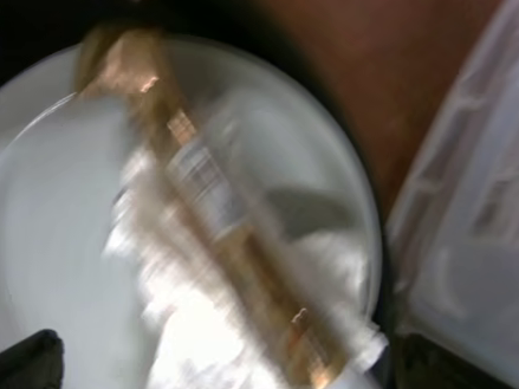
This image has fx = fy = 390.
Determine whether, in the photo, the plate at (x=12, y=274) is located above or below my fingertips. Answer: Above.
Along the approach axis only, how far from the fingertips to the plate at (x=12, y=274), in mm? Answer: Roughly 69 millimeters.
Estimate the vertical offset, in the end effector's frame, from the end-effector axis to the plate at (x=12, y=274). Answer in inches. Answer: Down: 1.0 inches.
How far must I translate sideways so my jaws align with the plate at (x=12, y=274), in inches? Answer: Left: 3.8 inches.
